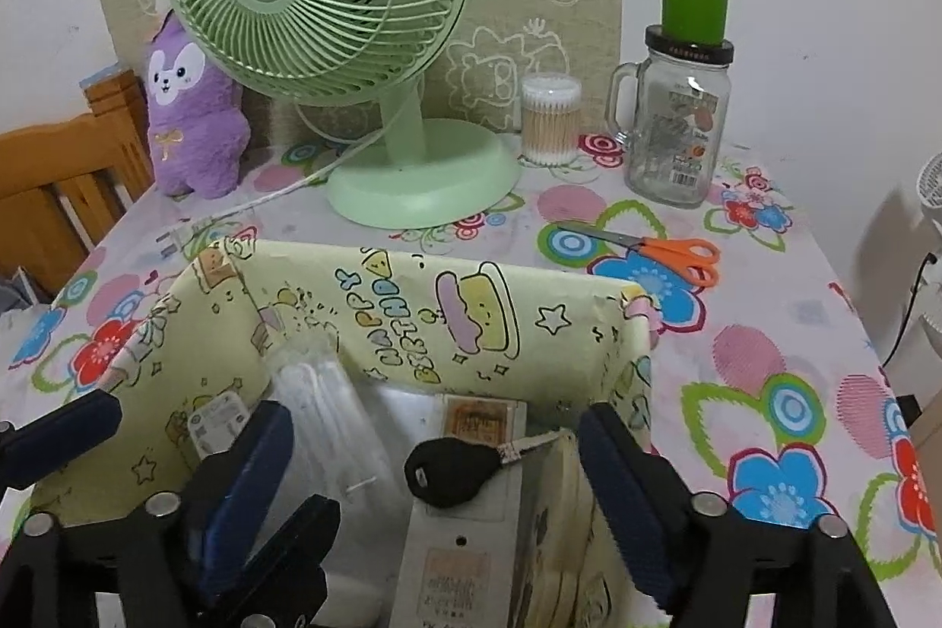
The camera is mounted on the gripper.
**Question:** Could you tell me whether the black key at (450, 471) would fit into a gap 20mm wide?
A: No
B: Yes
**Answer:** A

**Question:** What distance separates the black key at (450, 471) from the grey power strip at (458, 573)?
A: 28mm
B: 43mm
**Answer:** B

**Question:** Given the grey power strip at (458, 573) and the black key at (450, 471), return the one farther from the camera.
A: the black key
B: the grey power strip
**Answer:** A

